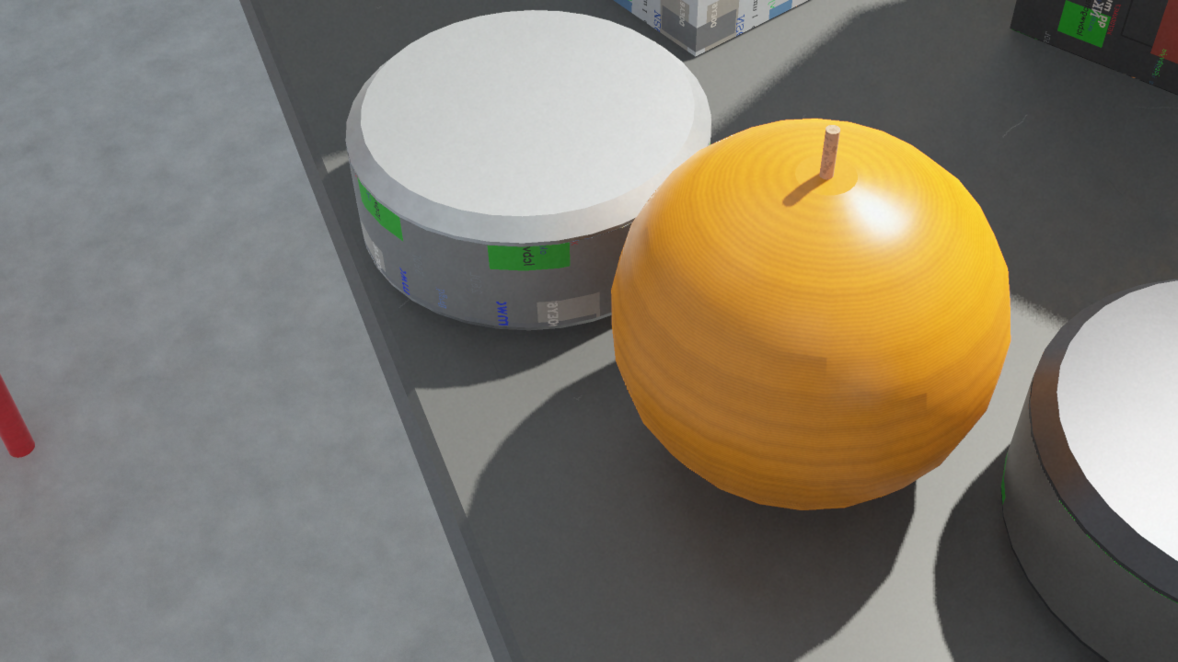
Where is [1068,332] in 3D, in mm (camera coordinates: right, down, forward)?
(93, 0, 265)

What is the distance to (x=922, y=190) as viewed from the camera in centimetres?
24.2

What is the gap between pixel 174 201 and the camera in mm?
1739

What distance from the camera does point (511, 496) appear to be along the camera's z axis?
0.922 feet

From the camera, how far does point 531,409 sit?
29.7cm

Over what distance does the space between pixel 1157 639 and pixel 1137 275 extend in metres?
0.114

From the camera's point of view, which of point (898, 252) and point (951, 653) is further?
point (951, 653)

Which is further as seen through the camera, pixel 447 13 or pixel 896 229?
pixel 447 13

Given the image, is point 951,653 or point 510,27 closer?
point 951,653

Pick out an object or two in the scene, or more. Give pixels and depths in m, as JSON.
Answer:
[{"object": "can", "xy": [517, 162], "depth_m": 0.300}]

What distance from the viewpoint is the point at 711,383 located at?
0.778 ft

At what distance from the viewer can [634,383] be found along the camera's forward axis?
10.06 inches

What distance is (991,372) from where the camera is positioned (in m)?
0.246

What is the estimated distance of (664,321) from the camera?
9.54 inches

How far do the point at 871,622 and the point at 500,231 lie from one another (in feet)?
0.359

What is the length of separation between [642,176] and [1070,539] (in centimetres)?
11.6

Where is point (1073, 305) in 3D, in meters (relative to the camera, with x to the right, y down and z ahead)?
(0.112, -0.006, 0.316)

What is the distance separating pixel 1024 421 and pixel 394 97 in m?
0.158
